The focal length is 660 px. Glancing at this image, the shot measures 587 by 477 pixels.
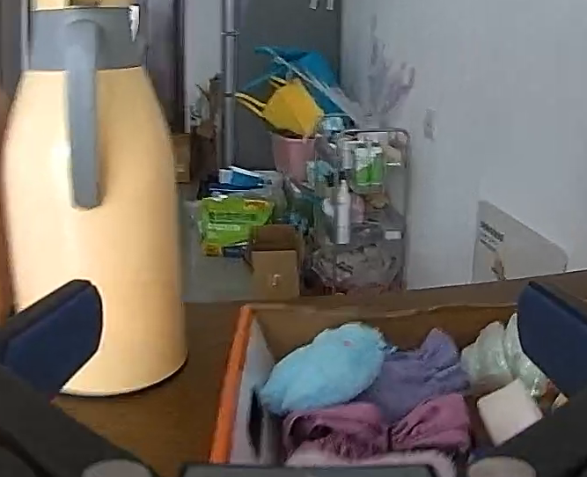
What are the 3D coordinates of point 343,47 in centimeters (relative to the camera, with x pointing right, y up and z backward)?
(23.4, 89.1, -298.0)

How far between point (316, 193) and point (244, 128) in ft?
2.644

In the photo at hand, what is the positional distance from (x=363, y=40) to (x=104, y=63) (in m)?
2.361

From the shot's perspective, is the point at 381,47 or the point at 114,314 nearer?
the point at 114,314

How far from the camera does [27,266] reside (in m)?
0.466

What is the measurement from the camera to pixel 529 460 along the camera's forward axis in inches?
2.61

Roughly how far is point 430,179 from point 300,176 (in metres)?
0.757

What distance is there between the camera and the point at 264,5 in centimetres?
292.3

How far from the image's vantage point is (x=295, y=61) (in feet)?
8.666

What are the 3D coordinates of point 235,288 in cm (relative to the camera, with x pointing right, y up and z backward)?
(-22.7, -19.7, -257.7)

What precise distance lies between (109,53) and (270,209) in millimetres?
2391

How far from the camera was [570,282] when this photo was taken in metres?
0.696

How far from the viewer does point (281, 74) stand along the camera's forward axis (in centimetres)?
279.3

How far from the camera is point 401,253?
7.394ft

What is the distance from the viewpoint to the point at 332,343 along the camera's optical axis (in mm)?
434

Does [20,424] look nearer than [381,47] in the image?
Yes

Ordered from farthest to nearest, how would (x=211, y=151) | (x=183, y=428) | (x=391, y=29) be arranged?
1. (x=211, y=151)
2. (x=391, y=29)
3. (x=183, y=428)

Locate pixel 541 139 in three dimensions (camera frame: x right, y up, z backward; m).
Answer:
(0.528, 0.199, -1.320)

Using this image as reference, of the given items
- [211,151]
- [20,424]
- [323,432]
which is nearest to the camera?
[20,424]

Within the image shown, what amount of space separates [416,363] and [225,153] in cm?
280.4

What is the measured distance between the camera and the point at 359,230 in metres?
2.219

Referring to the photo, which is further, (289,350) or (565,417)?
(289,350)

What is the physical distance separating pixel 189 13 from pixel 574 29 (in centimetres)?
370.9
